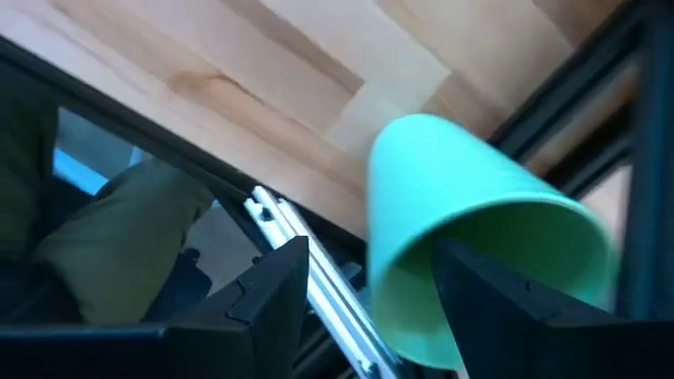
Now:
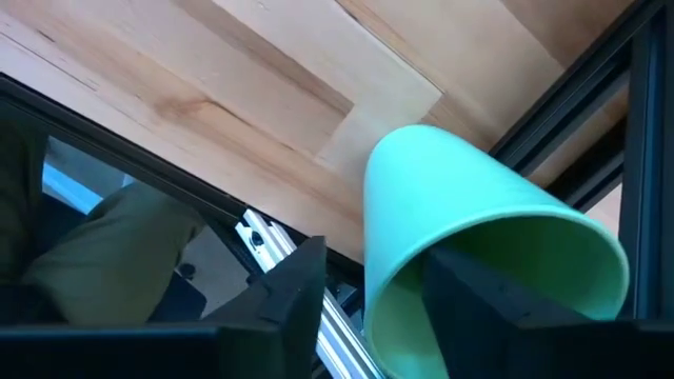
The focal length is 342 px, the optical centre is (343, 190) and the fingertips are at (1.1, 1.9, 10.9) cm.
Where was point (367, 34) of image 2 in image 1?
[376, 7]
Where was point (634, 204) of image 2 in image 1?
[640, 187]
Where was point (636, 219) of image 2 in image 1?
[642, 198]
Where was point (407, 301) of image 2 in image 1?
[410, 284]
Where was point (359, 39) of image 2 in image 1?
[370, 14]
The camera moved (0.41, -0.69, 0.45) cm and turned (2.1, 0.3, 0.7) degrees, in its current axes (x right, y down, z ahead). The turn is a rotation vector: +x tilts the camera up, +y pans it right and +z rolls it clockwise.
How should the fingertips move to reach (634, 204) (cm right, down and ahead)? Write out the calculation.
Match in image 1: (640, 187)
Lens distortion: small
With the camera's turn undone = (640, 187) rotated by (-2.1, -0.3, -0.7) degrees = (637, 196)
Shift in y = 196 - 204 = -8 px, too small to triangulate
Depth by eye ≈ 12.6 cm
Right of the camera ≈ 10.9 cm
Down from the camera ≈ 0.5 cm
From the fingertips = (right, down, depth) - fingertips = (10.9, 0.5, 12.6) - (1.1, 1.9, 10.9) = (9.8, -1.4, 1.7) cm
Between the fingers? no
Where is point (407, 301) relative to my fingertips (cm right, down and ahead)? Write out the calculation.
Match in image 1: (410, 284)
Lens distortion: small
With the camera's turn undone = (410, 284) rotated by (-2.1, -0.3, -0.7) degrees = (410, 297)
Shift in y = 297 - 301 = -4 px, too small to triangulate
Depth by eye ≈ 13.9 cm
Right of the camera = (x - centre x) × depth / focal length = (407 - 343) × 13.9 / 342 = 2.6 cm
Down from the camera = (y - centre y) × depth / focal length = (301 - 190) × 13.9 / 342 = 4.5 cm
From the fingertips = (right, down, depth) - fingertips = (2.6, 4.5, 13.9) - (1.1, 1.9, 10.9) = (1.5, 2.6, 3.0) cm
Between the fingers? no
